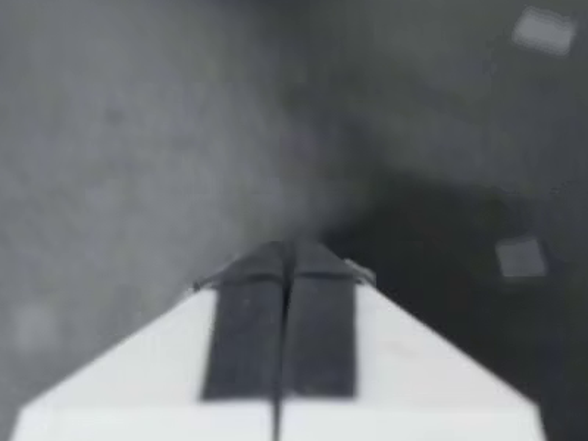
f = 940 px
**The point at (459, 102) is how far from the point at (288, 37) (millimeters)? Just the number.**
99

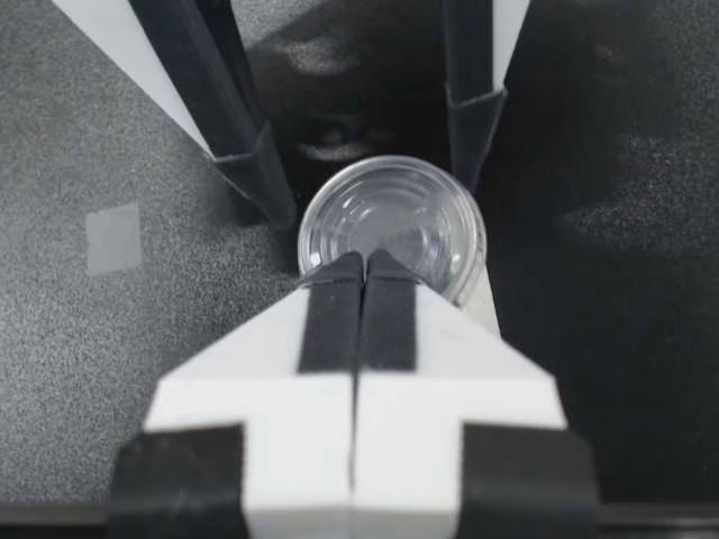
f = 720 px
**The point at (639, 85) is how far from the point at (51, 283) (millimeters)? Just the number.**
189

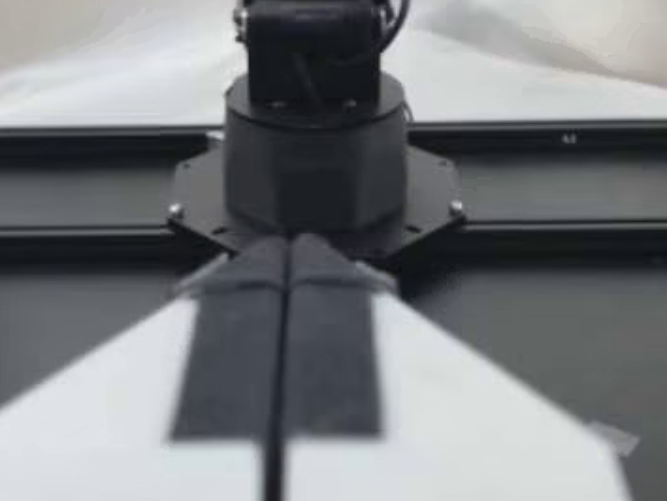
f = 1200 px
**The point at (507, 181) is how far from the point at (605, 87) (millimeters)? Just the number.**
275

